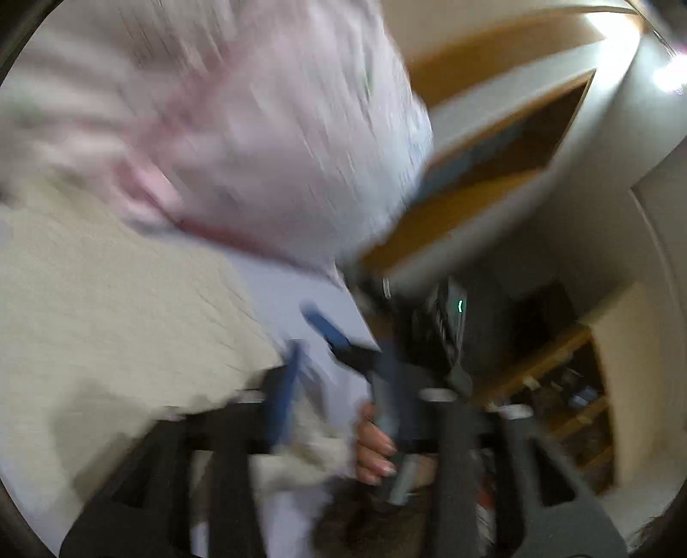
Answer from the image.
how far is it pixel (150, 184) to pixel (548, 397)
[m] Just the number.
2.793
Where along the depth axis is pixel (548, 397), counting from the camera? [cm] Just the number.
169.3
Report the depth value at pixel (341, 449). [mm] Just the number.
266
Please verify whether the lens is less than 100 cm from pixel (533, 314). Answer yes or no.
no
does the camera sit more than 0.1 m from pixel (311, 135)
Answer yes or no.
yes
